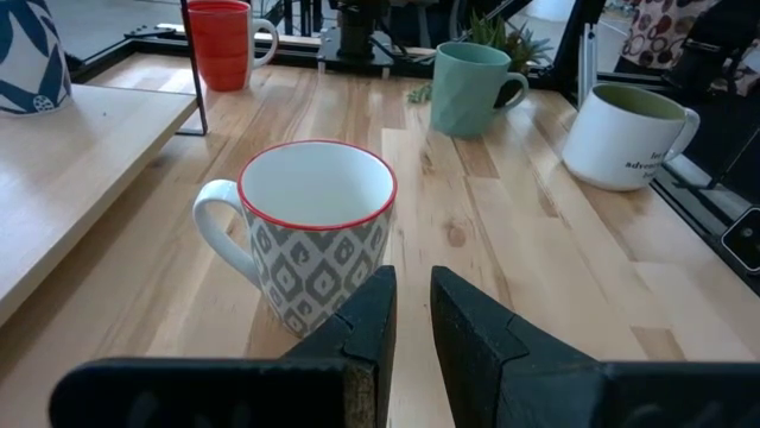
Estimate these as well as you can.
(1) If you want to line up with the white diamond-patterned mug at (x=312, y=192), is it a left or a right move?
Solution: left
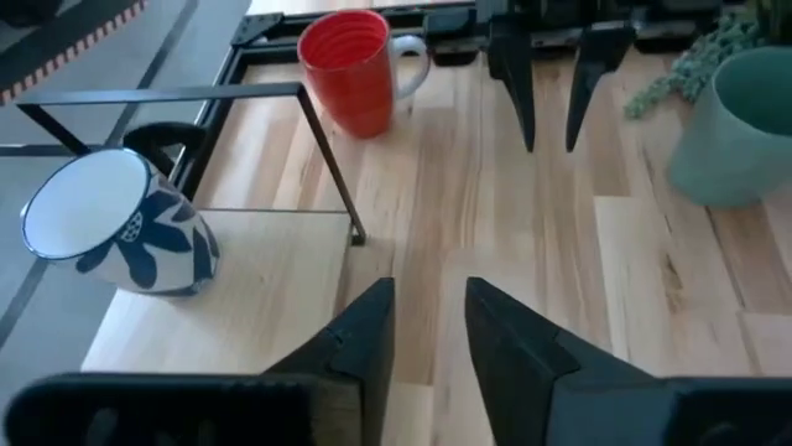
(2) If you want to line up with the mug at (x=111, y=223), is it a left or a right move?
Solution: left
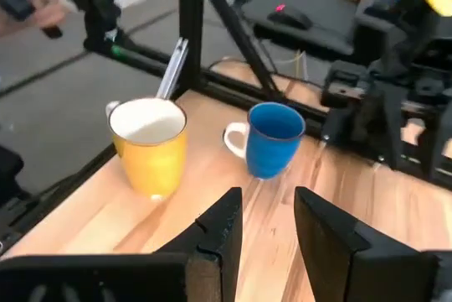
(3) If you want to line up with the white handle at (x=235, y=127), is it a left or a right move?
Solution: left
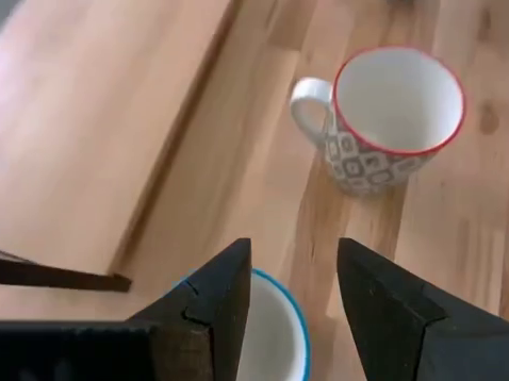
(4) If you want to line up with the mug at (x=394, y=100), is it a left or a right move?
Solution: right
